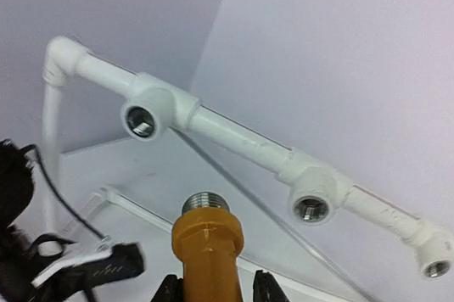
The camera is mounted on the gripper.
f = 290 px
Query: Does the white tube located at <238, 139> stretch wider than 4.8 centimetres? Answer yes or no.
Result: no
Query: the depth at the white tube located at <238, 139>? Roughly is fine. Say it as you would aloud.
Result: twenty-six centimetres
